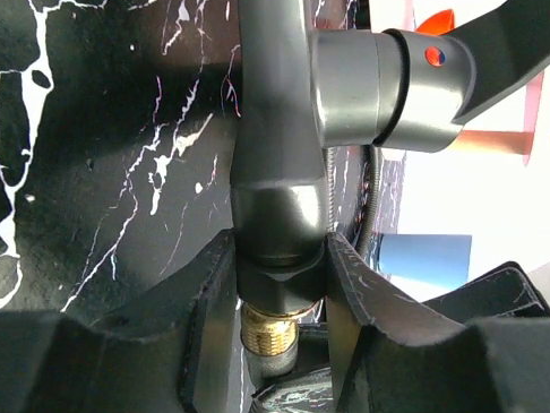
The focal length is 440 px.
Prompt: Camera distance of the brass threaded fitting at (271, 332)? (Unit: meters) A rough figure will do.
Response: Maybe 0.15 m.

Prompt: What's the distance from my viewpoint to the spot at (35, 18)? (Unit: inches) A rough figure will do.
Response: The camera is 5 in from the spot at (35, 18).

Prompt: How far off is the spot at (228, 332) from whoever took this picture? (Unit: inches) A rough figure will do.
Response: Approximately 5 in.

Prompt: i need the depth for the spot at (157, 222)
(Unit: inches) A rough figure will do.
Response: Its depth is about 8 in.

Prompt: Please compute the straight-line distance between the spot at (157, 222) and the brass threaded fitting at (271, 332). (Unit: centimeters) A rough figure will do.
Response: Best guess: 8 cm.

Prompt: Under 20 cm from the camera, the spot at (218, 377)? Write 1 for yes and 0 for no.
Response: 1

